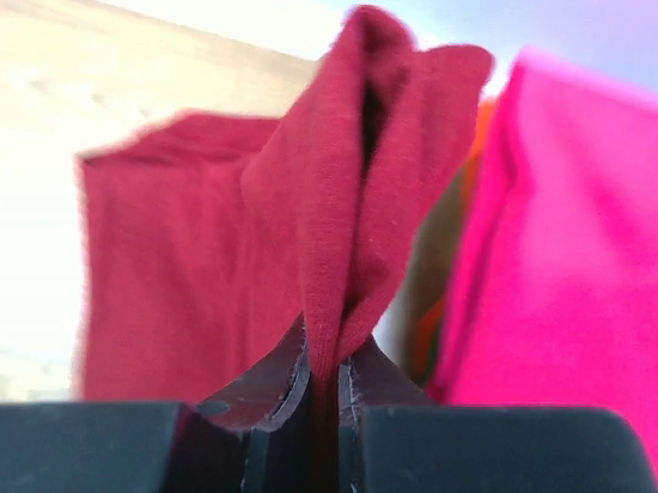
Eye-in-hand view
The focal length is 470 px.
**Need the farther of the dark red shirt at (336, 195) and the pink shirt at (598, 255) from the camera.**
the pink shirt

**How much distance separates the camera from the spot at (206, 77) (centimetres)?**
Maybe 29.1 cm.

**please estimate depth for the spot at (127, 275)
I need it in centimetres.**
It's about 27.2 cm away.

